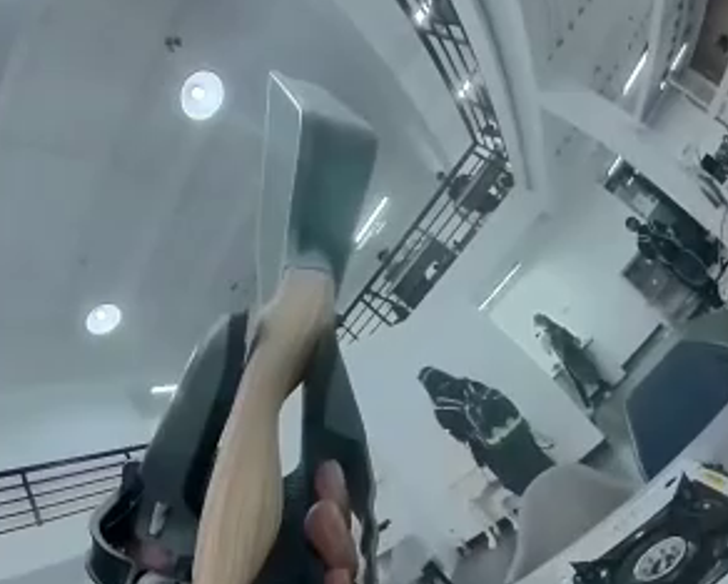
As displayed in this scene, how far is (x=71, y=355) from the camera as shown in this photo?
4.550 metres

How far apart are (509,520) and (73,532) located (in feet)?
15.021

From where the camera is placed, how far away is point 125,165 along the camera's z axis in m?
4.346

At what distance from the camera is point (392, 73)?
19.365ft

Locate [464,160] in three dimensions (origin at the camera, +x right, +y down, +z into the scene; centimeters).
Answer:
(156.8, -197.8, 617.0)

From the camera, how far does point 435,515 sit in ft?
12.466

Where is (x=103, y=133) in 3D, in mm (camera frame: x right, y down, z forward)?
(-2922, -2158, 3903)

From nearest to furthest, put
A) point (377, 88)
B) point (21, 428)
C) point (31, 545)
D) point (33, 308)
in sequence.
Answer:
point (31, 545)
point (21, 428)
point (33, 308)
point (377, 88)

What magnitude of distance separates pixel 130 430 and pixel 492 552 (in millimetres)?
4897

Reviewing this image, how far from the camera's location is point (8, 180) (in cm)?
312.9

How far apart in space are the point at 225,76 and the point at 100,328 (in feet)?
12.045

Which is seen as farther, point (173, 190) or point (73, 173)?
point (173, 190)

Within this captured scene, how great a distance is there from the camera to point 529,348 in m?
5.949

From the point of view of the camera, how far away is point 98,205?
4.261m

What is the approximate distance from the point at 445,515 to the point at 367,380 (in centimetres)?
173.5

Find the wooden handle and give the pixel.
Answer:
[235, 485]

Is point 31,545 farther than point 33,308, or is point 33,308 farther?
point 33,308

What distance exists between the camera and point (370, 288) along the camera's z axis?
6667 mm
